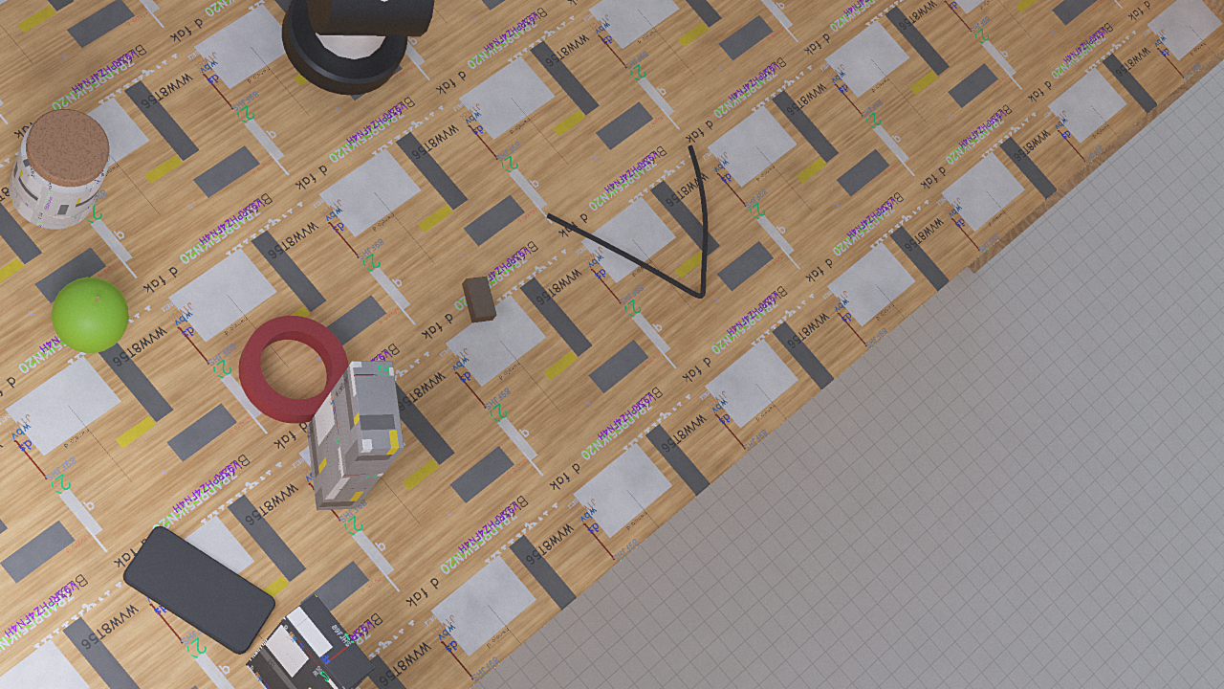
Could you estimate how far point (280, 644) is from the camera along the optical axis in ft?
8.080

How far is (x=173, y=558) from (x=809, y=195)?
2.900ft

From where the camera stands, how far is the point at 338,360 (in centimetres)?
269.4

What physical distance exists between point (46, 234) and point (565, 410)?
1.892ft

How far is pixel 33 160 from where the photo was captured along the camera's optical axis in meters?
2.565

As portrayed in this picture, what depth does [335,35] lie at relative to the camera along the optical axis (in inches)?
109.91

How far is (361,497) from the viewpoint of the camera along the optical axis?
2.630 meters

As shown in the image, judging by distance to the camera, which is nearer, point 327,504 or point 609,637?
point 327,504

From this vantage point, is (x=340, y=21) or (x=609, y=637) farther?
(x=609, y=637)

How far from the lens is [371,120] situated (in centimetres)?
284.4

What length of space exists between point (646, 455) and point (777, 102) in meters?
0.493

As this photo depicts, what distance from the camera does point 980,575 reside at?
3780mm

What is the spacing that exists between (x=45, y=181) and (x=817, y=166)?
3.024 ft

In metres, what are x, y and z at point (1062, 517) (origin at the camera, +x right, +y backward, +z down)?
(0.673, -3.868, 0.258)

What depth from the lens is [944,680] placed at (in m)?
3.693

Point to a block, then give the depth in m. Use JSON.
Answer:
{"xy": [479, 300], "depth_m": 2.787}

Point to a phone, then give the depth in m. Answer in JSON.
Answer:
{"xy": [199, 589], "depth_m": 2.566}

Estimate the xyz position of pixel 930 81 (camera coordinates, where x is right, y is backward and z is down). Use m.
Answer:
(0.386, -3.132, -0.317)
